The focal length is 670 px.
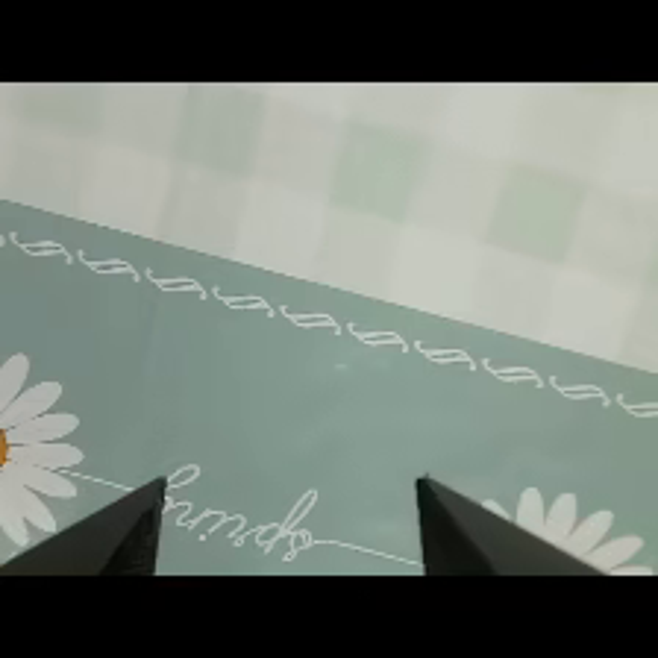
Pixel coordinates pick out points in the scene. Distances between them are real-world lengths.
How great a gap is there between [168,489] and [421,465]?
0.141m

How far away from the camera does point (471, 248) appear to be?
349 millimetres

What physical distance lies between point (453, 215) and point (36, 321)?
0.231 metres

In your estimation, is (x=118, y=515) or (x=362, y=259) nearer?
(x=118, y=515)

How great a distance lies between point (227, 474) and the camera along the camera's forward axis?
0.374 m

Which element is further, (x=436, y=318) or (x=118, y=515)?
(x=436, y=318)

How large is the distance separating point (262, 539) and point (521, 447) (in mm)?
151

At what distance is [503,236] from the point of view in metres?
0.348

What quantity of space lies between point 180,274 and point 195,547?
6.08 inches

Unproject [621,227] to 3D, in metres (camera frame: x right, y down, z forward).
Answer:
(0.172, -0.071, 0.346)

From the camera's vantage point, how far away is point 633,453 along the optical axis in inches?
14.28

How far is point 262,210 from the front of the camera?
1.145 ft

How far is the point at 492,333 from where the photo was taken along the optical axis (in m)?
0.356

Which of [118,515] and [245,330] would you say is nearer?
[118,515]

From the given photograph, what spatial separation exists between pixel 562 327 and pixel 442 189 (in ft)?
0.317

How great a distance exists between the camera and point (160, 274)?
362 millimetres

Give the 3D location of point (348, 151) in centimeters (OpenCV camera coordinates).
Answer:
(3.2, -10.9, 34.3)

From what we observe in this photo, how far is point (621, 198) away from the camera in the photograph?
0.344m

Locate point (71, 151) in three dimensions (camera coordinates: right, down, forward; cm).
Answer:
(-11.0, -11.1, 34.9)

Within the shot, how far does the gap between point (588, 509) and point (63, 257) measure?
1.040 ft

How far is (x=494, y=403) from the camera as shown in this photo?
36.1 cm
